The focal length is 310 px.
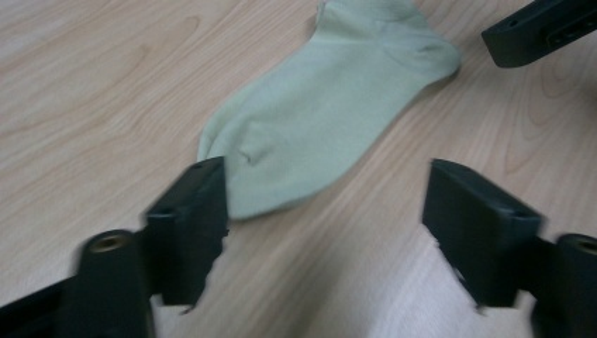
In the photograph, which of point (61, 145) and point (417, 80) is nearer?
point (61, 145)

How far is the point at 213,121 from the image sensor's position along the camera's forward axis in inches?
6.89

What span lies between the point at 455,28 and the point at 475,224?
0.208 metres

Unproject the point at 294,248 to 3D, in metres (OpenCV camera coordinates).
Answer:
(-0.002, 0.038, 0.145)

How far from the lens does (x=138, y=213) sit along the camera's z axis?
148 mm

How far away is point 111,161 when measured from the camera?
6.31 inches

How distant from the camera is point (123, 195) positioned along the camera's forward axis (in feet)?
0.498

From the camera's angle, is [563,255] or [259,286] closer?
[563,255]

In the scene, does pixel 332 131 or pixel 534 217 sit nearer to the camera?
pixel 534 217

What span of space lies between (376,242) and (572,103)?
17.1cm

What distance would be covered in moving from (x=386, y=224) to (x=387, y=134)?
0.055 meters

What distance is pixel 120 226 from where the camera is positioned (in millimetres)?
145

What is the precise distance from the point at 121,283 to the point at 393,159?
5.75 inches

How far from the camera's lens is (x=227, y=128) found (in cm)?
17.3

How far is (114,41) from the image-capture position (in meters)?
0.201

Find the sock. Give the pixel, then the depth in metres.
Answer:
(331, 106), 0.186 metres

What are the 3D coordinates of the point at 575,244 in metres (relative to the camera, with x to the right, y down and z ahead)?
(0.058, 0.016, 0.063)

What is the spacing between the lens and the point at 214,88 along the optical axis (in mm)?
188
